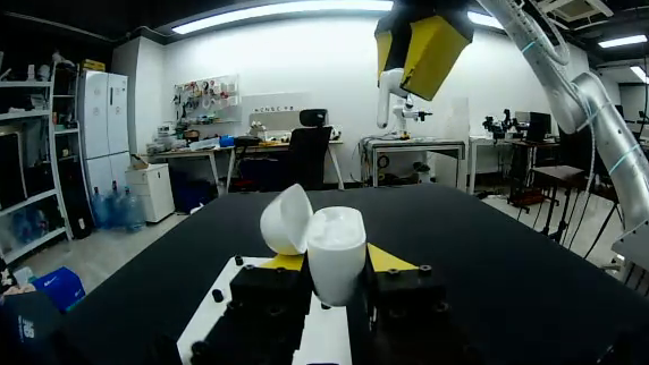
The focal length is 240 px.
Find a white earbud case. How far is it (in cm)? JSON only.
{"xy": [337, 259], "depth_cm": 9.1}
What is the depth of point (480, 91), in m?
3.028
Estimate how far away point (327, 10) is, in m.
2.829
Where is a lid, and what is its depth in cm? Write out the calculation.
Position in the image: (288, 217)
Edges: (262, 214), (308, 223)
Size in the image = sqrt((308 - 262)^2 + (223 - 214)^2) = 47 px
True size: about 2.3 cm
Distance = focal length * true size / size in the image = 240 * 2.3 / 47 = 11.7 cm
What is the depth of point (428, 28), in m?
0.092
